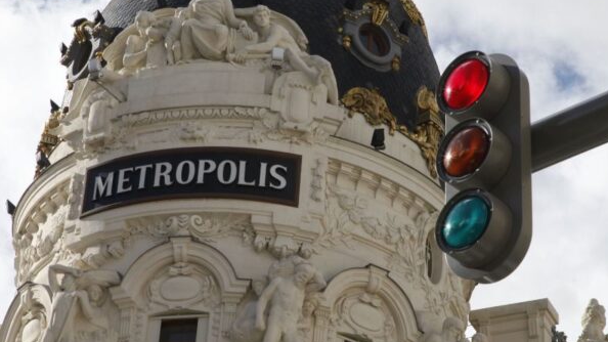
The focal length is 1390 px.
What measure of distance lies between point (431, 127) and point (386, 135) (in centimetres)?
119

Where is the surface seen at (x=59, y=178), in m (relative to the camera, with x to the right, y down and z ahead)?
(-4.26, 0.13, 24.39)

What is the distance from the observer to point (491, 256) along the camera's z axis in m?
4.62

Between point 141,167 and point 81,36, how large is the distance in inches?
178

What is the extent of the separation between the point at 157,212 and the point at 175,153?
1059mm

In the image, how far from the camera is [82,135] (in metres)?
24.0

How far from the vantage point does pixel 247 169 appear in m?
22.5

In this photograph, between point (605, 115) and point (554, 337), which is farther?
point (554, 337)

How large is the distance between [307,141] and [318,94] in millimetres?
922

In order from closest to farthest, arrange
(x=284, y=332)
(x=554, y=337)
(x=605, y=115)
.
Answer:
(x=605, y=115) → (x=284, y=332) → (x=554, y=337)

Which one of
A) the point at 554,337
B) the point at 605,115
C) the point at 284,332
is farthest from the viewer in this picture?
the point at 554,337

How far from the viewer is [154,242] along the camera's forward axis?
22.3 meters

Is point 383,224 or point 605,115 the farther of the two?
point 383,224

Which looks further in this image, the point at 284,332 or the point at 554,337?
the point at 554,337

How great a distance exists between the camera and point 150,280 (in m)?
22.1

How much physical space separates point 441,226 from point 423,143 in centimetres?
1987

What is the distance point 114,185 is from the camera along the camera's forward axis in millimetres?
23151

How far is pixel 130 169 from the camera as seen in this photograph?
23.1 m

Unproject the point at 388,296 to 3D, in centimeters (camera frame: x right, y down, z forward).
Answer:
(138, 205, 2272)

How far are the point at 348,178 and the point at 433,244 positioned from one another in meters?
2.48

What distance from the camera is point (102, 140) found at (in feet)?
77.2

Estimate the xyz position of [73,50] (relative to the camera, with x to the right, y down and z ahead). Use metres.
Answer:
(-4.43, -2.31, 26.77)

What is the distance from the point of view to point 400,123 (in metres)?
24.7
